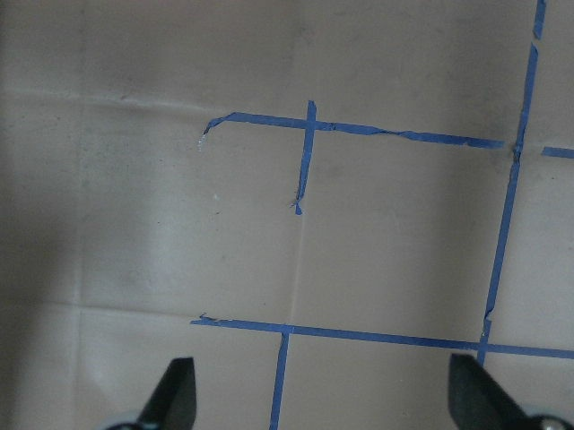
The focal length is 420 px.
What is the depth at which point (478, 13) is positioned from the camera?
454mm

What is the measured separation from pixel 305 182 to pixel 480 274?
235 mm

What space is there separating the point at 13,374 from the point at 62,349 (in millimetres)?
70

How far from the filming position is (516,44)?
1.506 feet

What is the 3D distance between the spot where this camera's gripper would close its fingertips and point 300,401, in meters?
0.391

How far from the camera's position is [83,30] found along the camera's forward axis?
449mm

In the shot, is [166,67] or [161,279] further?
[161,279]

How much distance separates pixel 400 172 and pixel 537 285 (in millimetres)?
217

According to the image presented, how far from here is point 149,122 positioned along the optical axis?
46.3cm

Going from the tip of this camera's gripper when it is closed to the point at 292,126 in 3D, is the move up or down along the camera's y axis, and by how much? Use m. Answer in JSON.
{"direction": "up", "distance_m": 0.157}

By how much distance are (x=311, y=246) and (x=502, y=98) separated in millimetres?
272

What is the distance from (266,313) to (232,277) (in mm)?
59

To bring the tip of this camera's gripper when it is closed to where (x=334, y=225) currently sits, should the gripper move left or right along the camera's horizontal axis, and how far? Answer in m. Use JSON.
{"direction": "right", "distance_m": 0.042}

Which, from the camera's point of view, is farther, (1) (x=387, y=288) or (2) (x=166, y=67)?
(1) (x=387, y=288)

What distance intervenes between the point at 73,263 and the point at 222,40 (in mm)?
306

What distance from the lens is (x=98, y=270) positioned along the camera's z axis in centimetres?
48.5

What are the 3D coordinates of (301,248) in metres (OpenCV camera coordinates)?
(0.015, 0.039, 0.486)

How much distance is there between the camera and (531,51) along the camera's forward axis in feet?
1.510

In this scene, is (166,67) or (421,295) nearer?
(166,67)

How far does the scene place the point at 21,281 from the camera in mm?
484

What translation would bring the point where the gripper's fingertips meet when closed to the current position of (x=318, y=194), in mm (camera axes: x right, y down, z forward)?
(23, -81, 318)

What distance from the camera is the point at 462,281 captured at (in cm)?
49.5

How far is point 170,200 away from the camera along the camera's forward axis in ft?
1.559

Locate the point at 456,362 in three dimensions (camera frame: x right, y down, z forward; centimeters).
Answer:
(5.7, 5.0, 14.1)

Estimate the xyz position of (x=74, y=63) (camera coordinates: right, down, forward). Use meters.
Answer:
(-0.233, -0.166, 0.453)
